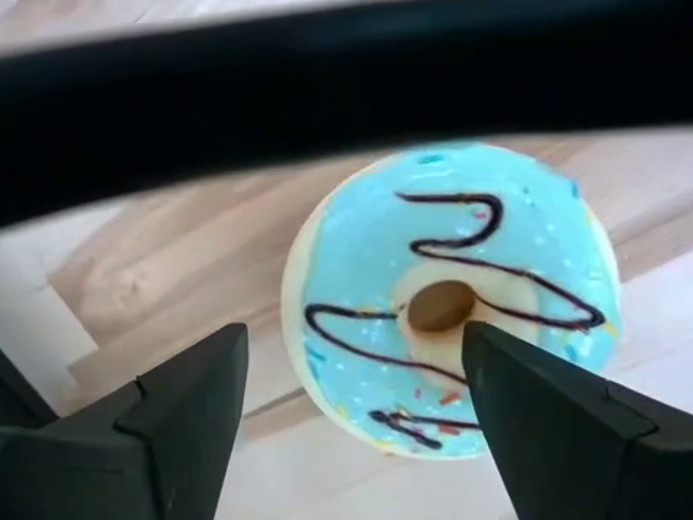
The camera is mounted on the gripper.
Supposing the image were spun a quarter turn four times, would the donut located at (455, 237) lie to the right or left of the dark squiggle located at (594, 319)?
Answer: Left.
Shove the dark squiggle located at (594, 319) away from the donut located at (455, 237): does it go left or right in this picture?
Answer: Right.
If you spun the picture half a turn, which of the donut located at (455, 237) or the dark squiggle located at (594, 319) would sit higher in the frame?
Answer: The dark squiggle.
